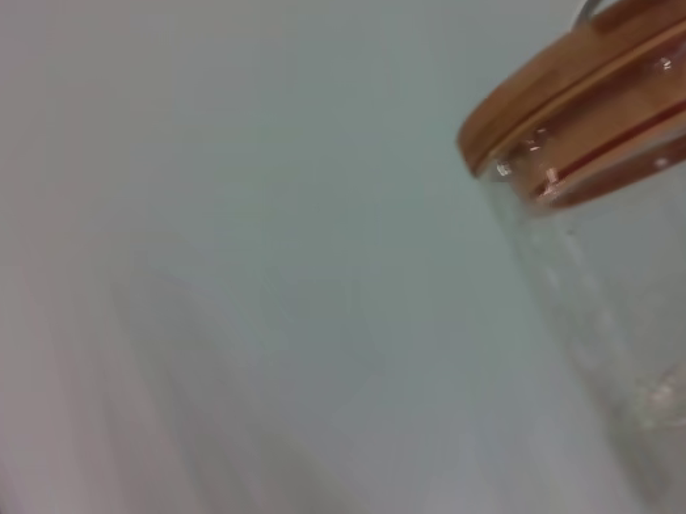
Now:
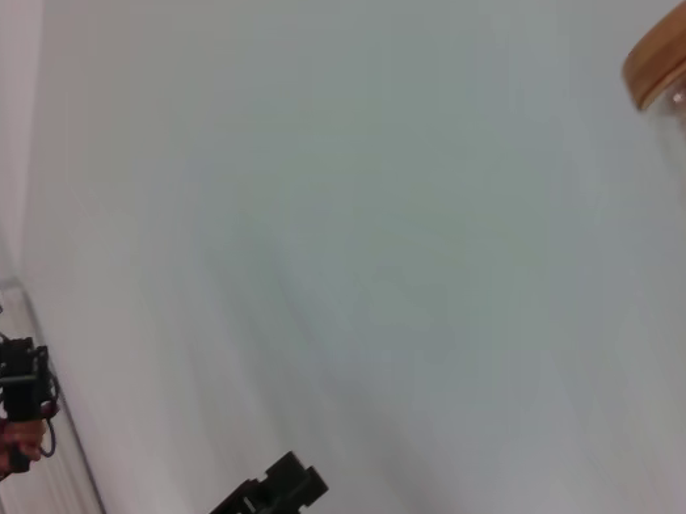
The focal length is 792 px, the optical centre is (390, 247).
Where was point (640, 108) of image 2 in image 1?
[475, 175]
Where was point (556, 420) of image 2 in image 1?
[451, 459]
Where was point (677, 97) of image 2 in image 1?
[502, 168]
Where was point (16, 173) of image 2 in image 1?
out of view
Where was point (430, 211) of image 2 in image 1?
[326, 259]
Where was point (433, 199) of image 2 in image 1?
[328, 247]
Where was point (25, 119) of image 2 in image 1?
out of view
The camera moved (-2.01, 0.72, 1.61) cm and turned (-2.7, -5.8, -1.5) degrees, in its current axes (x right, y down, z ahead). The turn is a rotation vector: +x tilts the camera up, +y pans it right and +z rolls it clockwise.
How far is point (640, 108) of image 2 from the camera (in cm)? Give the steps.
Match in image 1: (475, 175)
Lens distortion: small
Corrected for the turn = (475, 175) rotated by (2.7, 5.8, 1.5) degrees = (560, 139)
Parallax in x = 560 − 640 = -80 px
Pixels from centre = 560 − 390 = 170 px
Depth = (focal length × move right − pixels from centre × move ahead) / parallax = (792 × (-2.01) − 170 × 1.61) / (-80) = (-1591.92 − 273.7) / (-80) = -1865.62 / (-80) = 23.3 cm
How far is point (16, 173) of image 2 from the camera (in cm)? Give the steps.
Match in image 1: out of view, so can't triangulate
Estimated depth ≈ 190.9 cm
